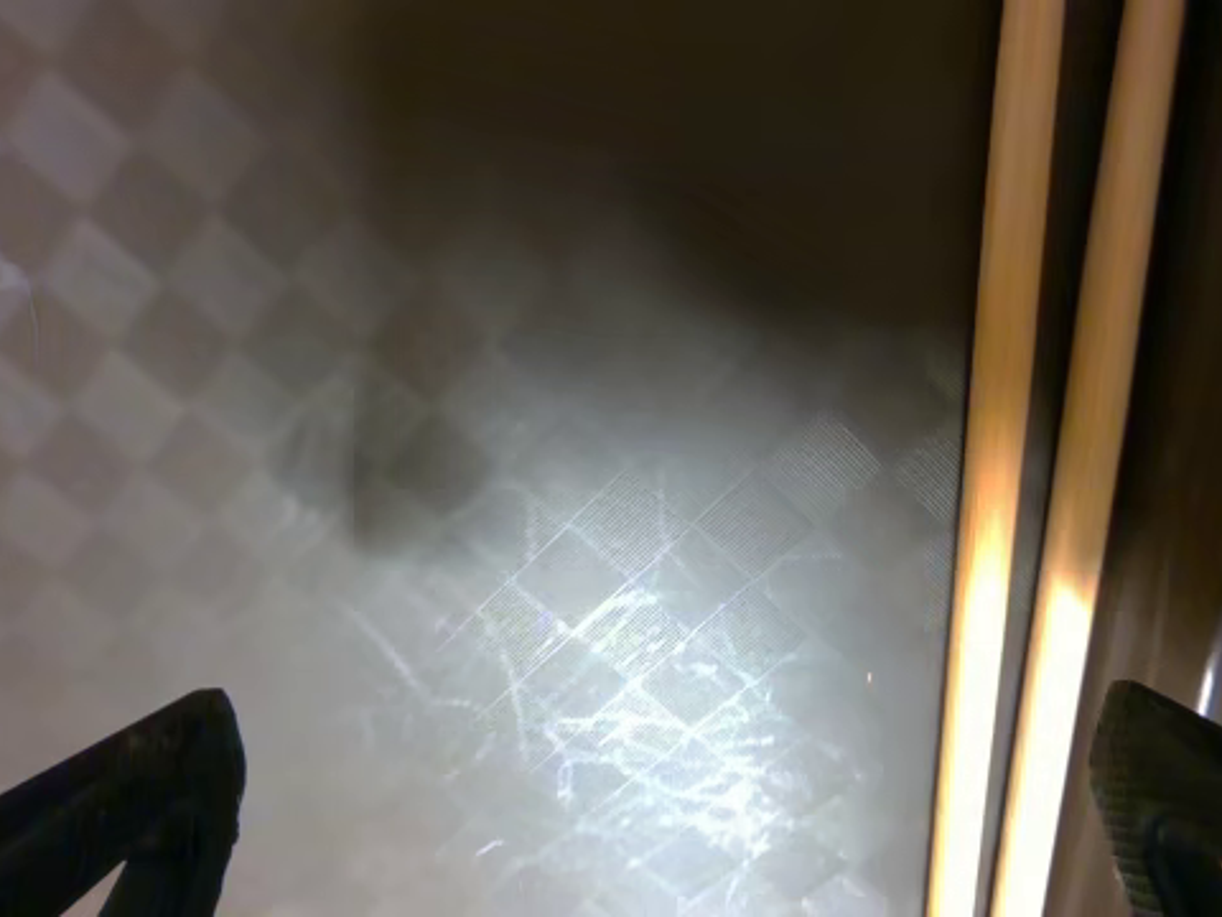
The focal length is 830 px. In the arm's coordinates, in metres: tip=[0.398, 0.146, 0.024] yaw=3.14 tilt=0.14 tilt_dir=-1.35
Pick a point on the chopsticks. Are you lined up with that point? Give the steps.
Chopsticks: at (1062, 459)
Going straight down, the gripper lands at: (678, 629)
Gap right in the picture ≈ 0.052 m
Gap up in the picture ≈ 0.028 m
Picture right, in the arm's axes = (cos(yaw), sin(yaw)) = (cos(3.14), sin(3.14)) = (-1.000, 0.002)
Picture up, in the arm's axes = (-sin(yaw), cos(yaw)) = (-0.002, -1.000)
Move = gap right × picture right + gap up × picture up = 0.052 × (-1.000, 0.002) + 0.028 × (-0.002, -1.000) = (-0.052, -0.028) m
Goal = tip + move = (0.398, 0.146) + (-0.052, -0.028) = (0.346, 0.118) m
Distance to move = √((-0.052)² + (-0.028)²) = 0.059 m
Lined up (within 0.02 m)? 0.059 ≥ 0.02, so no
